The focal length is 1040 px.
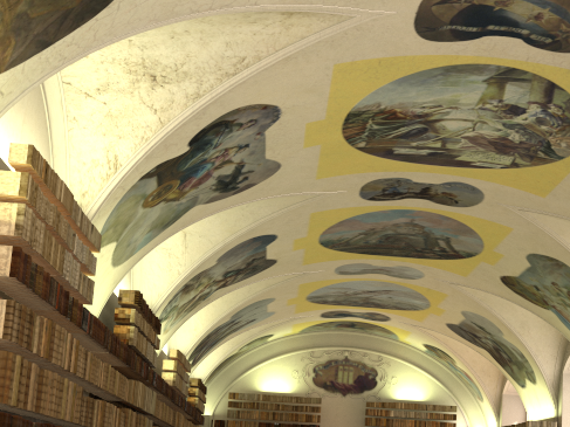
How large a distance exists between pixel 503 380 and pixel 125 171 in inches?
1014

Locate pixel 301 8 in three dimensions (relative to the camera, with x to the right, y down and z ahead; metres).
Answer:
(0.20, -2.28, 11.85)

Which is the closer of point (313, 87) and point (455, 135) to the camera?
point (313, 87)

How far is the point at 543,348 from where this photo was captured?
28.9m

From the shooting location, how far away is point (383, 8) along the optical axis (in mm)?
12296

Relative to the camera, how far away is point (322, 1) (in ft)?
38.8

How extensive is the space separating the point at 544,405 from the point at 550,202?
42.3 ft

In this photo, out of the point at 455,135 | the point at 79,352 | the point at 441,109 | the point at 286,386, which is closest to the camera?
the point at 79,352

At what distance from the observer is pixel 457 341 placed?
3560 centimetres

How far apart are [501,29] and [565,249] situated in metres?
9.06

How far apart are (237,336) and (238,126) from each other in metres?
21.9

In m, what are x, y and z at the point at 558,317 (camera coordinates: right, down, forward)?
(6.72, 2.54, 24.89)

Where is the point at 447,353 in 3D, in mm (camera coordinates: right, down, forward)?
(5866, 5063, 36914)

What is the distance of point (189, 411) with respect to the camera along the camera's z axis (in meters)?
29.5

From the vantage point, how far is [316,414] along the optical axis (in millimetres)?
38410

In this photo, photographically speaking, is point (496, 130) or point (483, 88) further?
point (496, 130)

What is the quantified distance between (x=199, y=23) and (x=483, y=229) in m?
11.4

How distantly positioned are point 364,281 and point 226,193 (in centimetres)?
1237

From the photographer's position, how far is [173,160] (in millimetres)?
14724

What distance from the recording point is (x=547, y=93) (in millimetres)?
14625

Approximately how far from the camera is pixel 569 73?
13850mm

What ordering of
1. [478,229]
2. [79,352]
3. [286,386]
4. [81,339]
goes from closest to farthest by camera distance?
[79,352], [81,339], [478,229], [286,386]

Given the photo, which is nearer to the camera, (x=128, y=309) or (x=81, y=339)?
(x=81, y=339)
